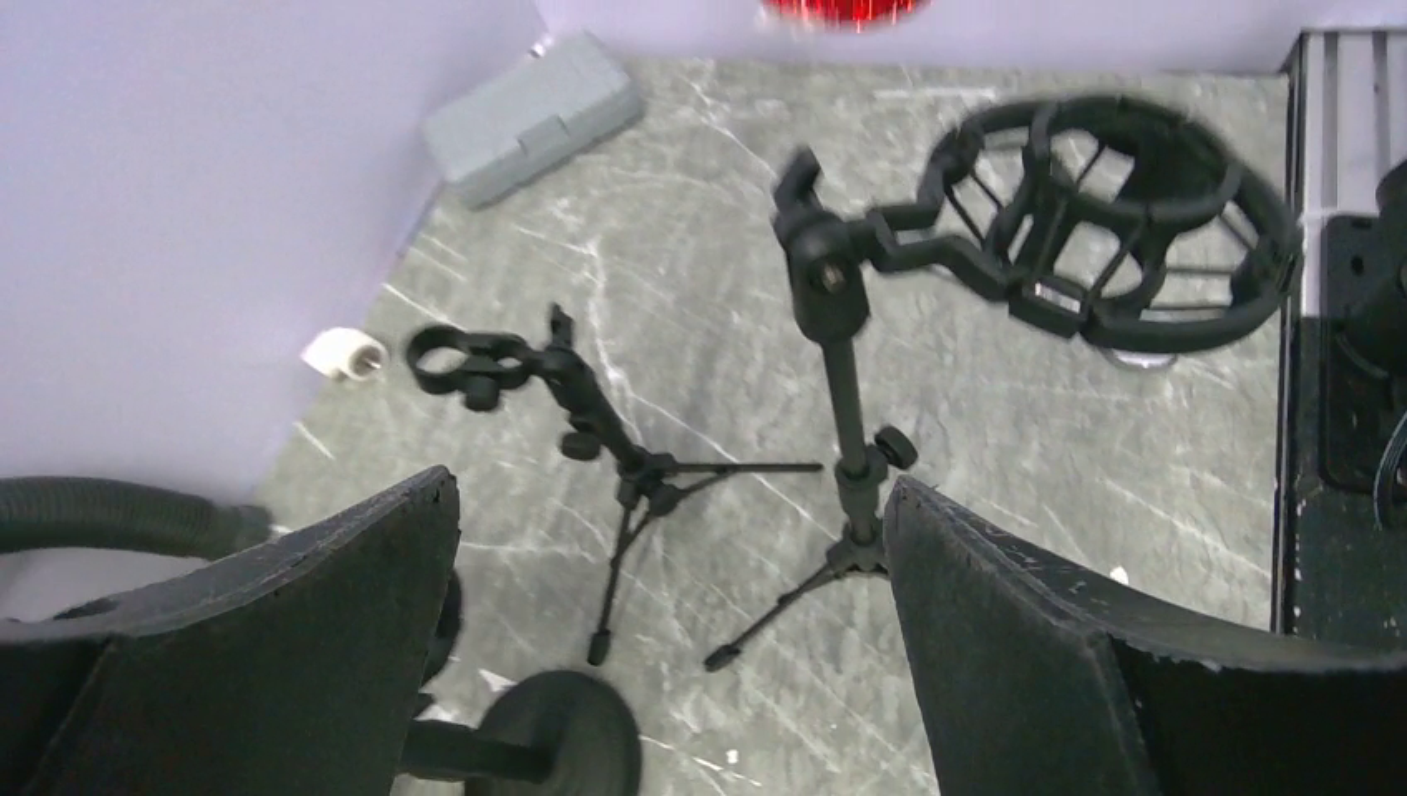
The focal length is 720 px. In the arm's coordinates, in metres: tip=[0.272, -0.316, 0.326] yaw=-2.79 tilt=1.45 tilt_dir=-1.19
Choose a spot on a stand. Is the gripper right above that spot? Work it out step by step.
Stand: pixel (573, 385)
Spot straight below the gripper: (828, 714)
Offset right in the picture ≈ -0.091 m
Offset up in the picture ≈ 0.121 m
Picture right, in the arm's axes = (cos(yaw), sin(yaw)) = (cos(-2.79), sin(-2.79)) = (-0.939, -0.344)
Picture up, in the arm's axes = (-sin(yaw), cos(yaw)) = (0.344, -0.939)
Move = offset right * picture right + offset up * picture up = -0.091 * (-0.939, -0.344) + 0.121 * (0.344, -0.939) = (0.127, -0.082) m
Target = tip + move = (0.272, -0.316) + (0.127, -0.082) = (0.399, -0.398) m
Distance to move = sqrt(0.127^2 + (-0.082)^2) = 0.151 m
Lined up (within 0.02 m)? 0.151 >= 0.02, so no
